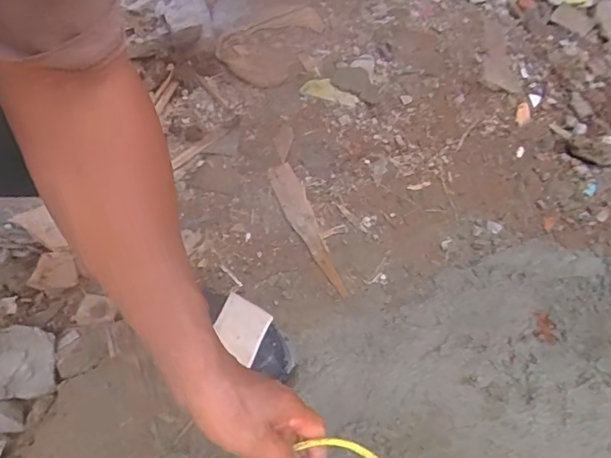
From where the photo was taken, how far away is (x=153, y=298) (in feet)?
1.133

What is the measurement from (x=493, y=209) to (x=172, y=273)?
0.741 metres

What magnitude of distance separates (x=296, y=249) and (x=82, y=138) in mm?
575

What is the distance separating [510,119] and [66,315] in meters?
0.931

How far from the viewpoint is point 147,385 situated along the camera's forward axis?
703 millimetres

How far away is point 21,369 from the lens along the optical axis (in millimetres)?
721

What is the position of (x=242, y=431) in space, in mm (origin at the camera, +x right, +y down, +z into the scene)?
(-44, 143, 361)

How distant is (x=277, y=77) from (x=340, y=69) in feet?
0.475

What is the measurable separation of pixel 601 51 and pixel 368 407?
3.597 ft

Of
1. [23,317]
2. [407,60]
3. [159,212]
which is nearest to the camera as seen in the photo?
[159,212]

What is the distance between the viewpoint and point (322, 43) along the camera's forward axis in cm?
114.9

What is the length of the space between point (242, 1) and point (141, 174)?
105.7cm

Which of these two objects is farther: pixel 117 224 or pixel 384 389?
pixel 384 389

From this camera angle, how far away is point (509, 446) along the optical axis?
670 mm

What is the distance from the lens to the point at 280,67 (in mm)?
1085

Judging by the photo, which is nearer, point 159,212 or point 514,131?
point 159,212

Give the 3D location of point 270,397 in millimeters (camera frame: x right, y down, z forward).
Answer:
(-25, 122, 368)

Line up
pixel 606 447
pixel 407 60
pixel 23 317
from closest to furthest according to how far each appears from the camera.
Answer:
1. pixel 606 447
2. pixel 23 317
3. pixel 407 60

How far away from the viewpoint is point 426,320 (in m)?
0.791

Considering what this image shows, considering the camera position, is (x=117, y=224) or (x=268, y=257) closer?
(x=117, y=224)

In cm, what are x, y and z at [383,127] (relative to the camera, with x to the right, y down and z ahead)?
(16.0, -20.9, 102.9)

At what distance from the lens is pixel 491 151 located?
40.07 inches

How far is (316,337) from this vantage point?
0.766 m
